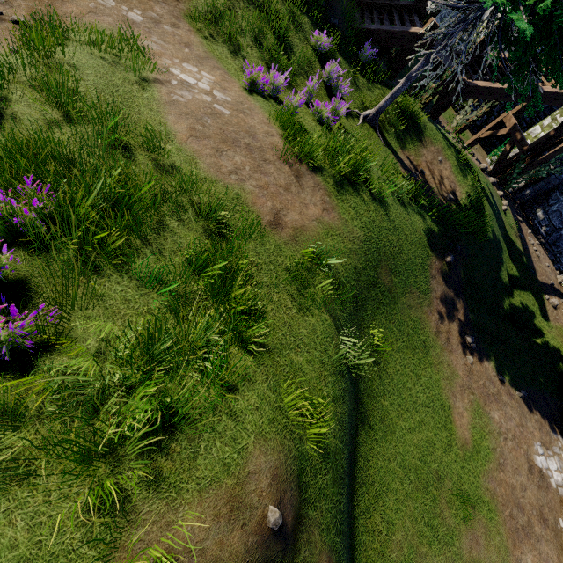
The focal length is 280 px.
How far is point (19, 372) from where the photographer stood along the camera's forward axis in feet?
8.25

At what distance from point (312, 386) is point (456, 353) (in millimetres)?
5741

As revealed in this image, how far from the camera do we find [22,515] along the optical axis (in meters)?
2.08

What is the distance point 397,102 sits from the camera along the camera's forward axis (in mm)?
10117

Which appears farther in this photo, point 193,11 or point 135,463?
point 193,11

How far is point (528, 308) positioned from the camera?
11.0 meters

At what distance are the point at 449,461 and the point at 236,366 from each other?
5.75 m

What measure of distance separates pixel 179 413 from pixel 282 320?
1.99 meters

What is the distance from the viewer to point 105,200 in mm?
3676

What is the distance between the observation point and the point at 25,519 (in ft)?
6.81

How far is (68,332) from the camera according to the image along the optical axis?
277cm

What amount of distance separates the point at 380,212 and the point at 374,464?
5296 mm

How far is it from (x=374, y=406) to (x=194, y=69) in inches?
319

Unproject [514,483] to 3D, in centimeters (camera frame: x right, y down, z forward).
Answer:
(549, 476, 664)

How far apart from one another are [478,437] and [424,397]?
185 centimetres

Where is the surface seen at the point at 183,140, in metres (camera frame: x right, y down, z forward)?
(-1.63, -2.35, 4.69)

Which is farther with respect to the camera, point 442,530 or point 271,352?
point 442,530

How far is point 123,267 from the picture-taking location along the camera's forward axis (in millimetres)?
3355

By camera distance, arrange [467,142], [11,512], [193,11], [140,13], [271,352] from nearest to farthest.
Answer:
1. [11,512]
2. [271,352]
3. [140,13]
4. [193,11]
5. [467,142]

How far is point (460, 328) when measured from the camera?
8219mm

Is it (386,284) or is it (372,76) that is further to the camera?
(372,76)

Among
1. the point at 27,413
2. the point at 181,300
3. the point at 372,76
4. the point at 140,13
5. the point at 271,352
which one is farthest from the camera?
the point at 372,76

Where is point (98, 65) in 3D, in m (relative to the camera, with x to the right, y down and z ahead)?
(-3.12, -3.69, 4.80)
